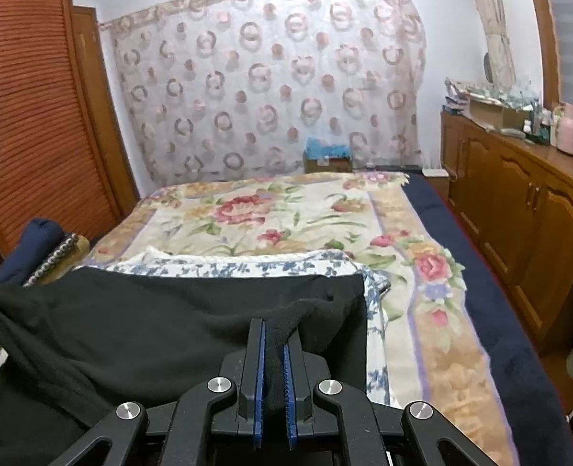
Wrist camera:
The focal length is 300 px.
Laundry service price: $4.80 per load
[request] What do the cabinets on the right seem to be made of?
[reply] Brown wood
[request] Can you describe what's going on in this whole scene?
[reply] A bed with a floral cover stands in a bedroom, with a patterned white cloth and a dark, rumpled cloth lying across it. Behind it is a pale curtain with a ring pattern, and wooden furniture runs along the right side. The dark parts of a gripper show at the bottom of the view.
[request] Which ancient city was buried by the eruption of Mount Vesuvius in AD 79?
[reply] The Roman city of Pompeii was buried by that eruption.
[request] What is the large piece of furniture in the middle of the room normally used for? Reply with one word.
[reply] Sleeping
[request] The surface at (187, 148) and the floral bedspread at (279, 216): which one is nearer to the camera?
[reply] the floral bedspread at (279, 216)
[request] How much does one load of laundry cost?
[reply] $4.80 per load
